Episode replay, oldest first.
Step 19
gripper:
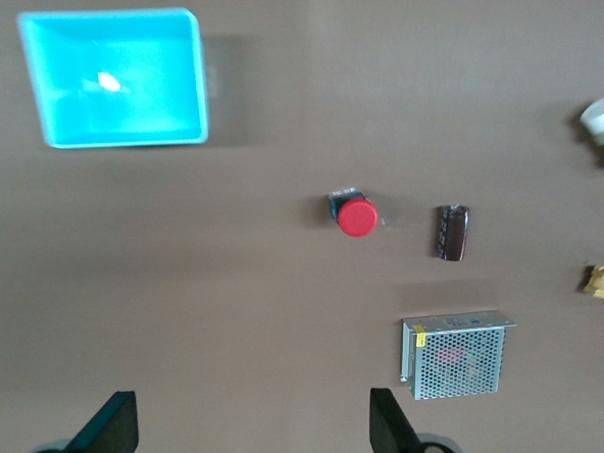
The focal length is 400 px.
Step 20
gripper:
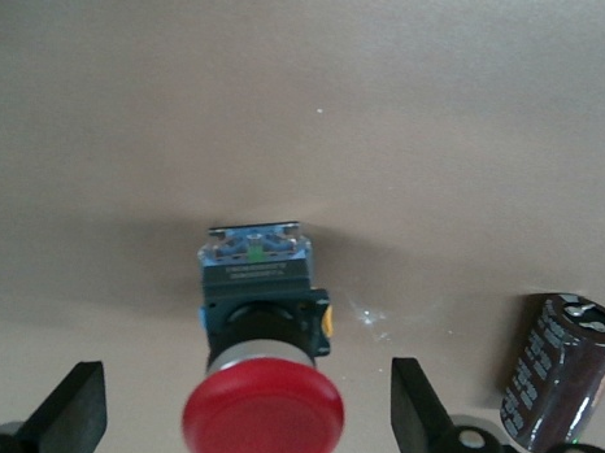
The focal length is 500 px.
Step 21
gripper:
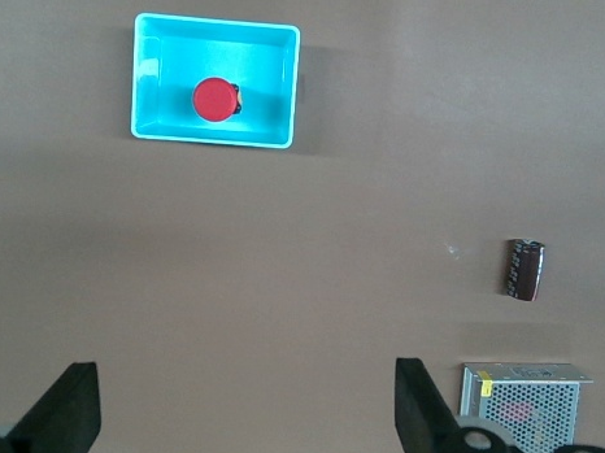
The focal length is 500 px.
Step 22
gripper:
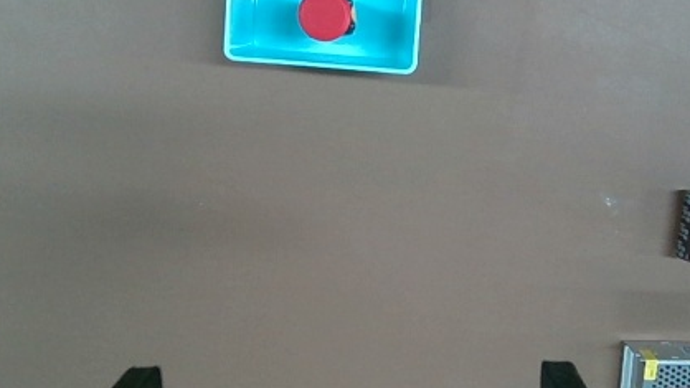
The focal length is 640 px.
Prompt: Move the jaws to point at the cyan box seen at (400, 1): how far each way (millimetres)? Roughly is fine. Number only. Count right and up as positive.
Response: +13, +144

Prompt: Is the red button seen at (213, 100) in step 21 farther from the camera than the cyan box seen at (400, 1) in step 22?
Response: No

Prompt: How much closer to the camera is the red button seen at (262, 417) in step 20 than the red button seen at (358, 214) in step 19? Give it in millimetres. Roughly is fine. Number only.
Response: 272

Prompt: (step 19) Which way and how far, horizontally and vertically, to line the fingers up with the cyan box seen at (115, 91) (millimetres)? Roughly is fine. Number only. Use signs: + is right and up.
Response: -163, +205

